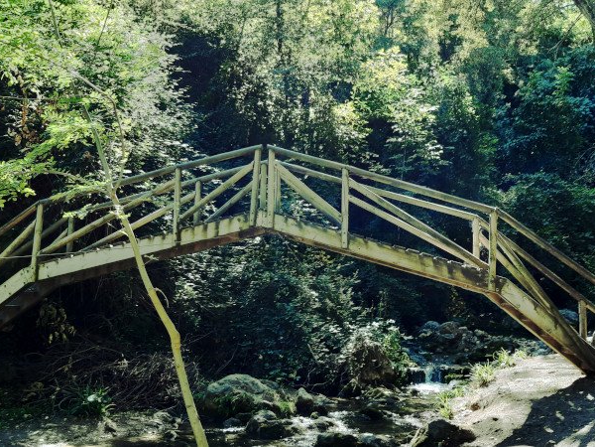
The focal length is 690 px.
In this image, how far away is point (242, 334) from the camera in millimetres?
14666

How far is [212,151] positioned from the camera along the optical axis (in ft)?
69.8

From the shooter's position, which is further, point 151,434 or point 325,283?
point 325,283

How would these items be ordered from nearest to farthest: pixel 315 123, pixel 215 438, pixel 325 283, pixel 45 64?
pixel 45 64 → pixel 215 438 → pixel 325 283 → pixel 315 123

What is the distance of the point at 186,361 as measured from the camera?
1358 centimetres

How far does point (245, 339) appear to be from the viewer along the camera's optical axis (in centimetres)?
1462

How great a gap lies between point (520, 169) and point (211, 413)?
67.7 feet

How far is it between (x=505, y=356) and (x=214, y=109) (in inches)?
504

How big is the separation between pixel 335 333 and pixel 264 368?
182cm

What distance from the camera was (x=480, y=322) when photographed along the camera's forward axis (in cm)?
2160

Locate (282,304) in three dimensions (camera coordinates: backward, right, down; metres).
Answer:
(-15.16, -0.33, 1.77)

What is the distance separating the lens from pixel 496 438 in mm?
8444

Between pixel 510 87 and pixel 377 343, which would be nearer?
pixel 377 343

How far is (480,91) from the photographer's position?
29.1m

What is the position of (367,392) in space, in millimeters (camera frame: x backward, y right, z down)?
(-13827, 1403, 3389)

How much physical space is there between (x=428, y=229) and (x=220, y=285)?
6785 millimetres

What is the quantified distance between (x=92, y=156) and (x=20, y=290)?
3.26m

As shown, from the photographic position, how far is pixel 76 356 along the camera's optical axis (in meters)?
12.2

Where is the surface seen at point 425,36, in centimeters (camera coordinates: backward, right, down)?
(-3125, 584, -850)

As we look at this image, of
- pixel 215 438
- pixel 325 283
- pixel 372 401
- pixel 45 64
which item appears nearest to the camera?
pixel 45 64

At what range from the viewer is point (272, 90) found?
21352mm

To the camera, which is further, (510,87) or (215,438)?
(510,87)

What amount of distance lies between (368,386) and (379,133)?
1353cm
